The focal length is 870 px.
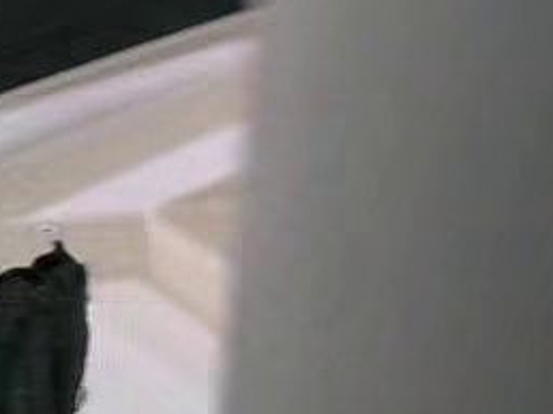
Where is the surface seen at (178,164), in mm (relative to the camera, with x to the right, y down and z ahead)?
(-45, -19, 392)

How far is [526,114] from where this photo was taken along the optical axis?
5.0cm

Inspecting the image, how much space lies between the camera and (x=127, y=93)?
0.40 m

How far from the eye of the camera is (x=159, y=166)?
38.9 cm

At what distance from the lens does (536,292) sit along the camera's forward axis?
5.3 cm

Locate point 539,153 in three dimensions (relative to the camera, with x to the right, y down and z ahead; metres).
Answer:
(0.015, -0.003, 0.050)

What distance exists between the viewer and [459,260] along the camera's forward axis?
5.4 centimetres

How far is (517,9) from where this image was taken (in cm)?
4.9

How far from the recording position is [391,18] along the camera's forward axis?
0.176ft

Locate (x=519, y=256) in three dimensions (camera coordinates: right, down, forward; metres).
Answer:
(0.014, 0.003, 0.052)

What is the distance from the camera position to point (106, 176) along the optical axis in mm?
378

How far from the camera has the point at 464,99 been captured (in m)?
0.05
